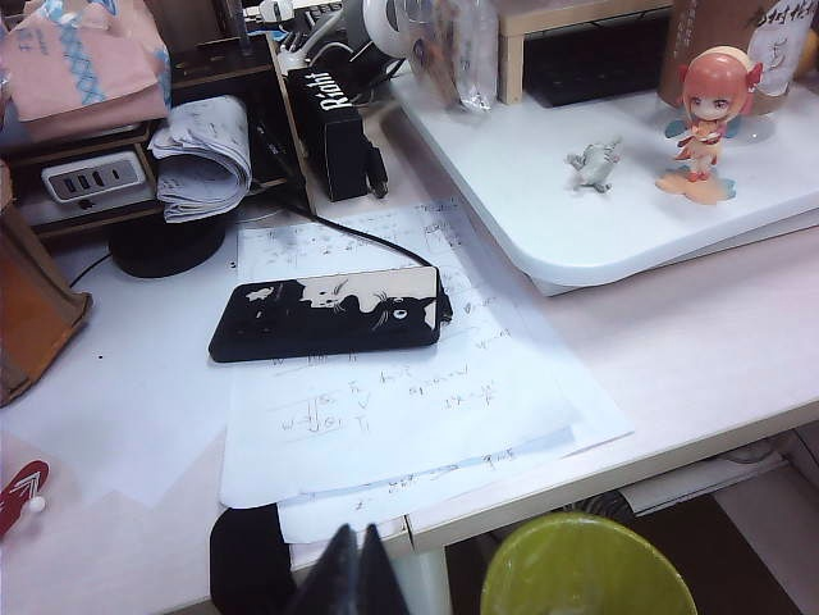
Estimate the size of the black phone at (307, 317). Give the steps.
True span ≈ 16.5 cm
Edges: (218, 326), (439, 304)
Span in the image = √((439 - 218)² + (326 - 304)²) = 222 px
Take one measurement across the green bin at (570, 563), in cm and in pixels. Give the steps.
True span ≈ 22.6 cm
Edges: (490, 563), (671, 563)
Span in the image = 671 - 490 = 181 px
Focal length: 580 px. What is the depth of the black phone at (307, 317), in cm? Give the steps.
Depth = focal length · true span / span in the image = 580 · 16.5 / 222 = 43.1 cm
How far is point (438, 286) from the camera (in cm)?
43.5
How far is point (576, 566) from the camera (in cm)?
82.6
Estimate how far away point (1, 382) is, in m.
0.40
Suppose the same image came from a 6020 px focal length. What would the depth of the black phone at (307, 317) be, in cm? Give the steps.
Depth = focal length · true span / span in the image = 6020 · 16.5 / 222 = 447.4 cm
